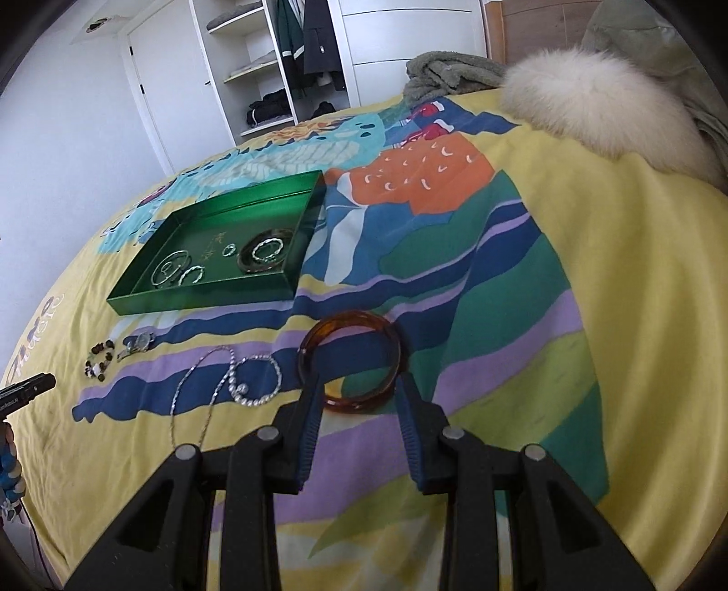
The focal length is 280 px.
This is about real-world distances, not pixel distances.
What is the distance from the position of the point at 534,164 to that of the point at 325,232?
0.734 ft

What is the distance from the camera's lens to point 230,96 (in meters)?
1.16

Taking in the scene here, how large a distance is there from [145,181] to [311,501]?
272.3 centimetres

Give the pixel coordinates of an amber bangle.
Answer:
[352,361]

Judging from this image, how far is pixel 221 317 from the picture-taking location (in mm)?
248

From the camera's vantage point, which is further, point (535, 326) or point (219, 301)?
point (219, 301)

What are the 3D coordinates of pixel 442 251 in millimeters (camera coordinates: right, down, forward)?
(67, -45, 219)

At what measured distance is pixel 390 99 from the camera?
0.89 meters

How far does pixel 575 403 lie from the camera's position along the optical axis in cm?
8.8

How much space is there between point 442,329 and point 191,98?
2.51 metres

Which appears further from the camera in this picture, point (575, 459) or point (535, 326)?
point (535, 326)

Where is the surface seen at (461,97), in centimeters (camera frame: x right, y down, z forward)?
(21.5, -44.5, 44.3)

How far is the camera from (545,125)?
193mm

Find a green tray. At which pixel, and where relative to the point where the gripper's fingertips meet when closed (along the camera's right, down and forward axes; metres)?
(136, 303), offset (-0.284, -0.040, 0.141)

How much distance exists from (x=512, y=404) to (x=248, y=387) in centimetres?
17.7

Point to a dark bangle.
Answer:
(266,250)

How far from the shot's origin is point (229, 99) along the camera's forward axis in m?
1.16

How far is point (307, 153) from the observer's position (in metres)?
0.52

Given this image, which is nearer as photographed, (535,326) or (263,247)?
(535,326)

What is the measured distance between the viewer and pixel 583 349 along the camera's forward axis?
0.311 ft
